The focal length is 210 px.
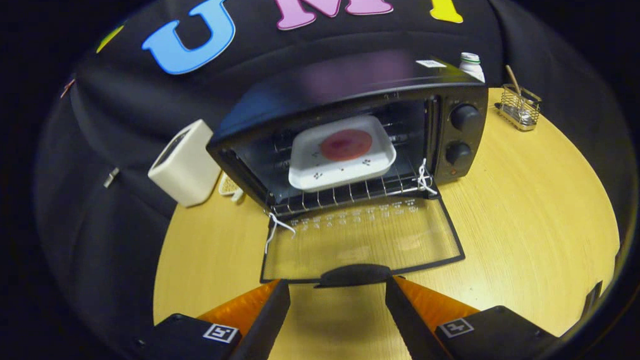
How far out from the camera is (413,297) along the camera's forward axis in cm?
9.6

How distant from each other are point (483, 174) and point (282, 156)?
1.225ft

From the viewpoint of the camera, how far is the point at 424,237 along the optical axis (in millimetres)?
252

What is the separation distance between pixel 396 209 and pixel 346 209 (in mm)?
81

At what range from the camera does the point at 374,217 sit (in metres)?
0.304

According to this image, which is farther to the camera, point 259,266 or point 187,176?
point 187,176

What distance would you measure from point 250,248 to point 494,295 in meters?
0.402

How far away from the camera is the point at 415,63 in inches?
8.46

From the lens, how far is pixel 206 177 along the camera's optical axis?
0.483 m

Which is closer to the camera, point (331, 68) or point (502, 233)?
point (502, 233)

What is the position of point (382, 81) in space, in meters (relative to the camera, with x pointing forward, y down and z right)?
(0.189, -0.121, 0.062)

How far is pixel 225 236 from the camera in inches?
15.16

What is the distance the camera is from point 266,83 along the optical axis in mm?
321

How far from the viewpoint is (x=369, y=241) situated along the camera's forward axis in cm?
28.0

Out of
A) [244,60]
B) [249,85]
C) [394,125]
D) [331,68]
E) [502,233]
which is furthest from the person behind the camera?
[249,85]

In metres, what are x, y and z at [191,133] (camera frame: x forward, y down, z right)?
(0.448, -0.144, -0.330)

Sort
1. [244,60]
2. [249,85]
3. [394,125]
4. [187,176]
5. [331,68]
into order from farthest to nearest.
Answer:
[249,85] → [244,60] → [187,176] → [394,125] → [331,68]

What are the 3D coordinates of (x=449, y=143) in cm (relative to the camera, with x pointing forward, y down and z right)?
(22.0, -5.6, 16.1)

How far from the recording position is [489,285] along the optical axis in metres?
0.164

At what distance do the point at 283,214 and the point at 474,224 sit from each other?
11.51 inches

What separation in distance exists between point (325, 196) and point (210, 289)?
307 mm

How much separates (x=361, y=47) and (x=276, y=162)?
0.502 metres

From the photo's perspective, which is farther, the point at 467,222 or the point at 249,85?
the point at 249,85
